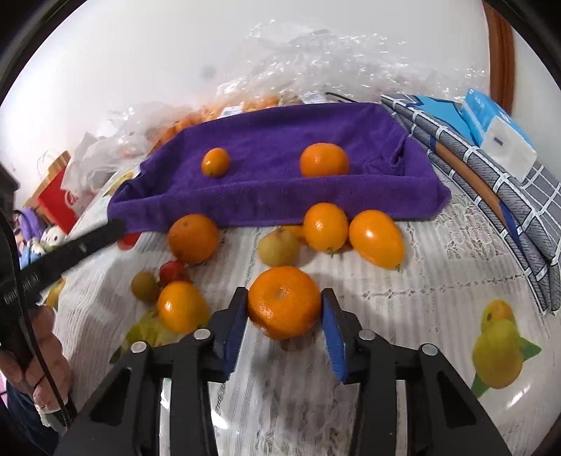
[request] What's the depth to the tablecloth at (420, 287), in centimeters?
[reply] approx. 11.7 cm
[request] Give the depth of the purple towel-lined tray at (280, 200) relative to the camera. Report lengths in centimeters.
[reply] approx. 15.5 cm
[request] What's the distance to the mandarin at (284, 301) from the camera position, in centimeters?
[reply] approx. 10.0 cm
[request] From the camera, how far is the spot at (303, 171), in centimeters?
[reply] approx. 17.6 cm
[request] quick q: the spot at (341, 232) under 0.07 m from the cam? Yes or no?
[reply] no
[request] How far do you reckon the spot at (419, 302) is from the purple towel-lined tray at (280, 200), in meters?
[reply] approx. 0.118 m
